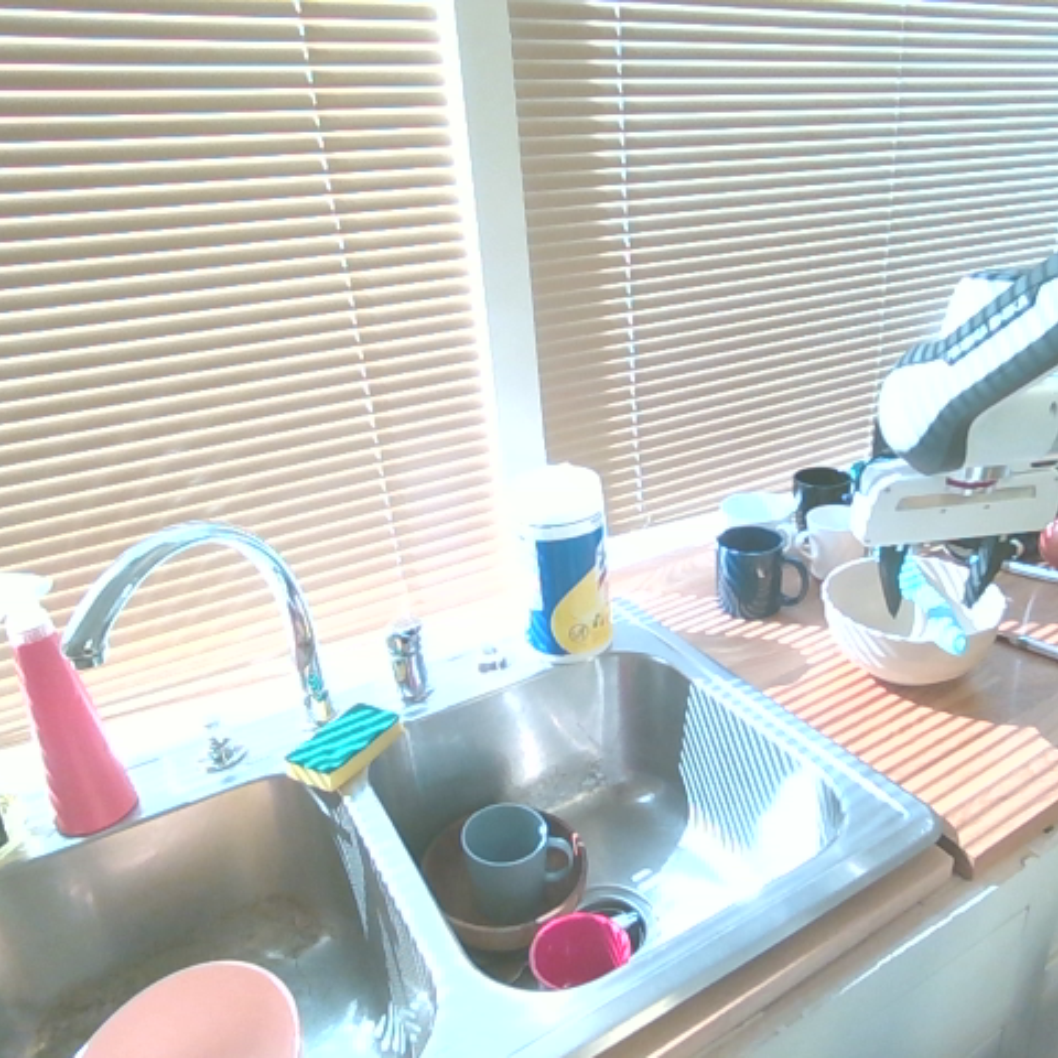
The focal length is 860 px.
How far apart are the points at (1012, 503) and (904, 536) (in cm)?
10.5
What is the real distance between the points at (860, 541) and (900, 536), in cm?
3.8
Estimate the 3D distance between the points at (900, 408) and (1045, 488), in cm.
25.6
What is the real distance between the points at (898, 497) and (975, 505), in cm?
7.8
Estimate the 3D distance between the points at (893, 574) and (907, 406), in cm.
25.7
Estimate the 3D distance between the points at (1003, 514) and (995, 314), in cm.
32.1
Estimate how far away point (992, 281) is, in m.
0.689
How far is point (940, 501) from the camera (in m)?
0.803
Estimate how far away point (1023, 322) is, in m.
0.528
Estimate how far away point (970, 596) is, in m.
0.884
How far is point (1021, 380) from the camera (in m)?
0.545
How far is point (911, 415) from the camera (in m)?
0.633
